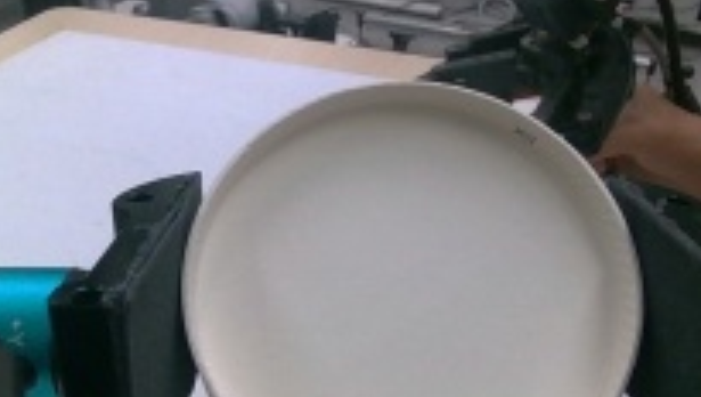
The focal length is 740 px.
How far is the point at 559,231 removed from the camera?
0.083 metres

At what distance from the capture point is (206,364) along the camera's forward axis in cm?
7.6

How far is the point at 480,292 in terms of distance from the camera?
0.080 metres

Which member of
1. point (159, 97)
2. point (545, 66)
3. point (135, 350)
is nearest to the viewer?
point (135, 350)

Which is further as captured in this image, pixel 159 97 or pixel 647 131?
pixel 159 97

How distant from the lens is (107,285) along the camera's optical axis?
0.244 feet

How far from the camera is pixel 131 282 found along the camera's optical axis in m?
0.075

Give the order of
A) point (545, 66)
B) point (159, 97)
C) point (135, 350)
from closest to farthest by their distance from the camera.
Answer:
point (135, 350) → point (545, 66) → point (159, 97)

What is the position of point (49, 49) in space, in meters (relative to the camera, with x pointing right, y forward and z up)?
(-0.254, 0.625, 0.125)

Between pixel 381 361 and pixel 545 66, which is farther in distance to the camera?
pixel 545 66

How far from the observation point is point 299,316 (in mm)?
79

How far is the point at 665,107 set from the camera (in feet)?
1.346

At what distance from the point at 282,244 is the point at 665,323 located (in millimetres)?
44

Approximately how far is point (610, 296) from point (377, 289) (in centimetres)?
2.5

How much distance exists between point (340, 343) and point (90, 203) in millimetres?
378

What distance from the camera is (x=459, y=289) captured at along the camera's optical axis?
80 millimetres

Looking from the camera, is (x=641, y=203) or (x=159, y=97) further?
(x=159, y=97)

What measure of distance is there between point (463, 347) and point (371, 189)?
0.020 m

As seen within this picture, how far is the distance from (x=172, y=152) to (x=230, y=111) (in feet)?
0.252

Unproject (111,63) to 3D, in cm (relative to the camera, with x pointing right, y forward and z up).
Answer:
(-19.7, 61.1, 11.1)

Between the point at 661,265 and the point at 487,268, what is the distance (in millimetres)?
22

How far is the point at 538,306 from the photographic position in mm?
80

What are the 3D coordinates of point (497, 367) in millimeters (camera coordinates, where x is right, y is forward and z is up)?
(15, 77, -18)
